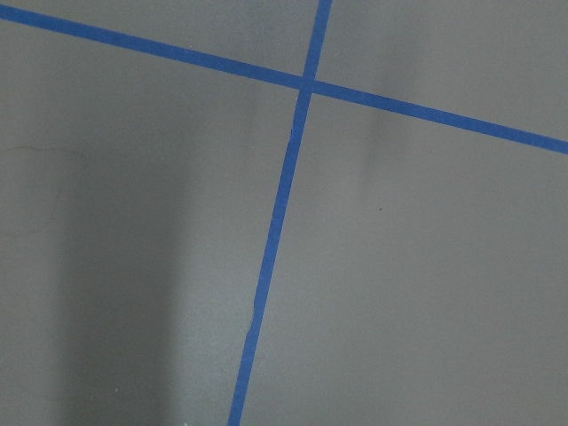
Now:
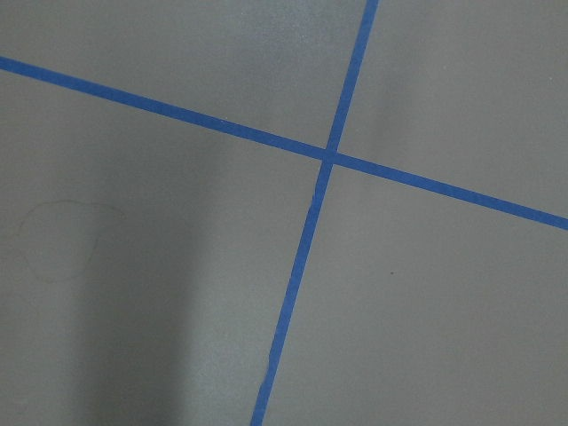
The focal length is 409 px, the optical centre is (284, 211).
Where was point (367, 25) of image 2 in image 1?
out of view
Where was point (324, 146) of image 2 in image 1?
[301, 74]
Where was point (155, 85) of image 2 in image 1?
[109, 13]
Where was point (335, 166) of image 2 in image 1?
[313, 95]
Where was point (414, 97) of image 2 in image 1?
[398, 14]
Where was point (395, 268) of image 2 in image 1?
[384, 203]
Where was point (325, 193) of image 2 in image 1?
[304, 125]
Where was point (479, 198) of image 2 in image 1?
[472, 123]
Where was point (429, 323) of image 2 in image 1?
[423, 260]
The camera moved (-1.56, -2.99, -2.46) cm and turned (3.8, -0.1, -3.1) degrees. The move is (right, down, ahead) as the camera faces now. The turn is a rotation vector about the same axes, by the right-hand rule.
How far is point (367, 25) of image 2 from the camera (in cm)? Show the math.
In image 1: out of view, so can't triangulate
Depth by eye ≈ 35.6 cm
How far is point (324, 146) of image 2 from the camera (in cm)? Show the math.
In image 1: (301, 74)
Lens distortion: small
Without the rotation = (301, 74) rotated by (-3.8, 0.1, 3.1) degrees = (308, 105)
Parallax in y = 105 − 146 = -41 px
Pixels from centre = 105 − 211 = -106 px
Depth = (focal length × move down − pixels from centre × move ahead) ÷ parallax = (409 × (-2.99) − (-106) × (-2.46)) ÷ (-41) = (-1222.91 − 260.76) ÷ (-41) = -1483.67 ÷ (-41) = 36.2 cm
